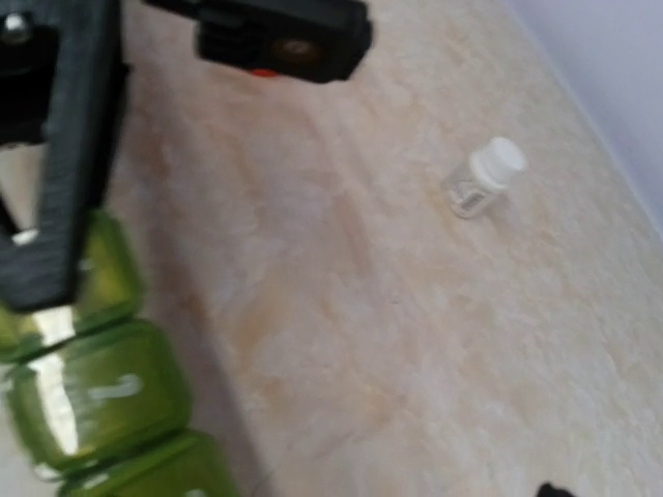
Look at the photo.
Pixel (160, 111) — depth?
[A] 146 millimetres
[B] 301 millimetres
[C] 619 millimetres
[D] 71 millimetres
B
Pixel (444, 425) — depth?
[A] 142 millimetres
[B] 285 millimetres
B
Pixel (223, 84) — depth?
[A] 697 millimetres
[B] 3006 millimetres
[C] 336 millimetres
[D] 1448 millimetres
C
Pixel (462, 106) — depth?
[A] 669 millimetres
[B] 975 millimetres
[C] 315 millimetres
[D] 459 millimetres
D
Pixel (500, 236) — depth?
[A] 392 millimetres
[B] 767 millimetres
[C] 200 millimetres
A
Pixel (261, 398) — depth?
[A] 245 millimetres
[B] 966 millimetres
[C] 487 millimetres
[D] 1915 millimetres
A
